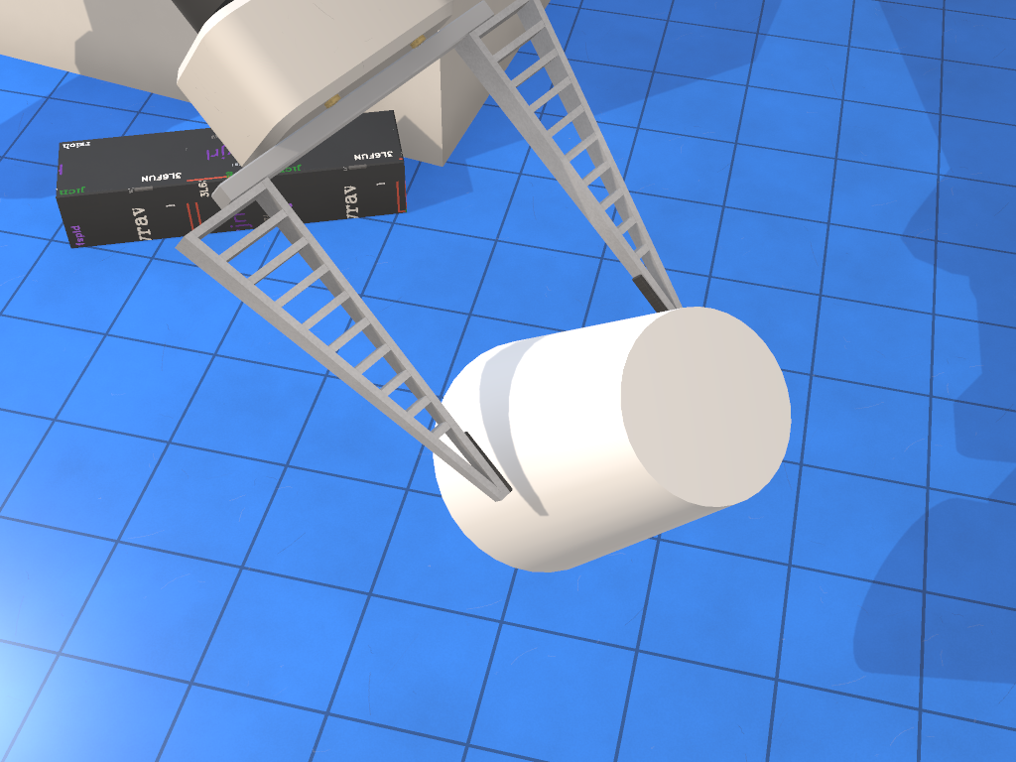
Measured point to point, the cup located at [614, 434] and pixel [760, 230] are 0.424 m apart.
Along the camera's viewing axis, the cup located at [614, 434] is 0.363 m out.
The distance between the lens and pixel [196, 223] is 0.744 m.
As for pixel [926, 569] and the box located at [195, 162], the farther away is the box located at [195, 162].
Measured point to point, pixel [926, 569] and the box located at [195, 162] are 0.429 m apart.
